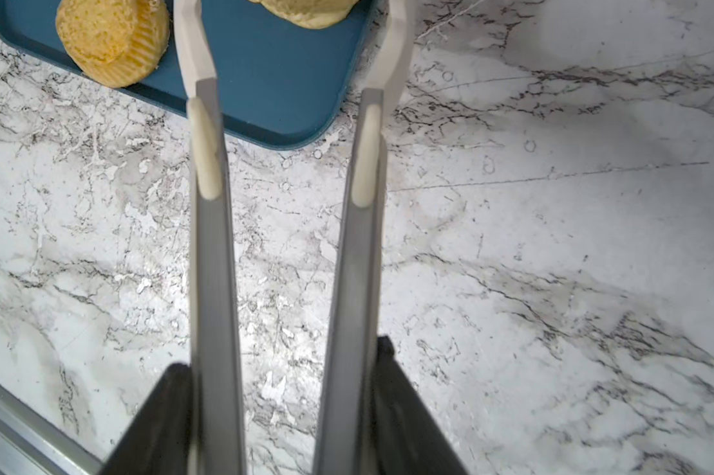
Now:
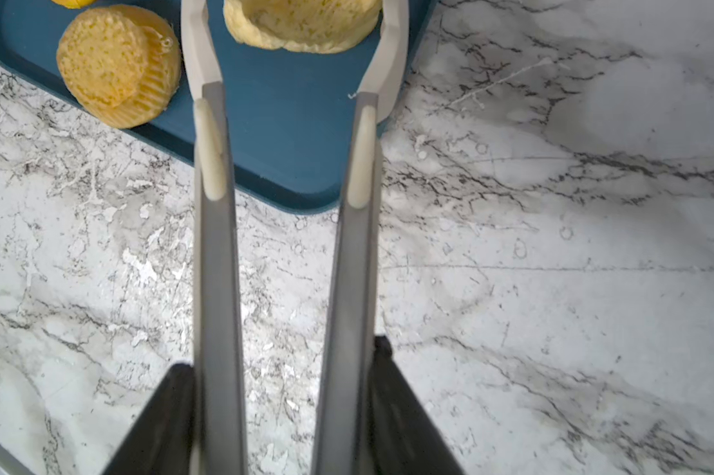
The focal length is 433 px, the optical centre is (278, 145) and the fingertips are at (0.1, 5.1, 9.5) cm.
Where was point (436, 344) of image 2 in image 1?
[416, 262]
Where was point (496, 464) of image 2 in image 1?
[479, 369]
